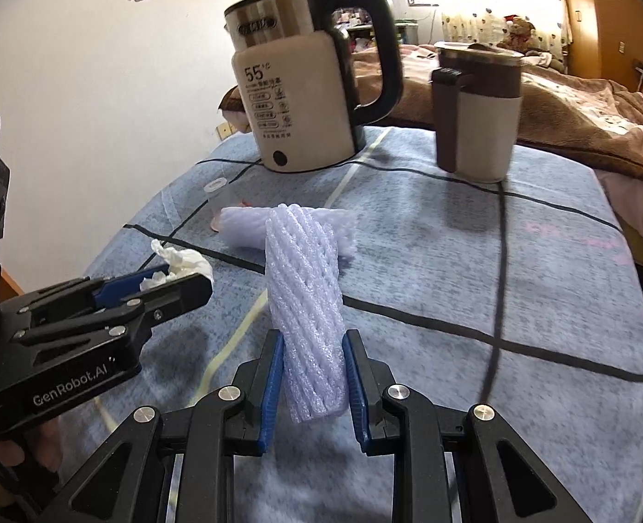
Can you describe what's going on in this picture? Black gripper jaws with blue inner pads reach toward a rolled piece of white foam netting on a table covered with a blue-grey cloth. Another black gripper on the left is by a crumpled white tissue, and a big white kettle-like container and a dark-and-white cup stand at the back. Behind the table is what looks like a bed with a brown blanket and a stuffed toy.
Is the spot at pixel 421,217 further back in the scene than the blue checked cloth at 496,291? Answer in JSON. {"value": true}
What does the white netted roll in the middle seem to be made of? Soft plastic foam mesh
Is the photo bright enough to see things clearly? Yes, the room is lit well enough that the objects on the table are easy to make out.
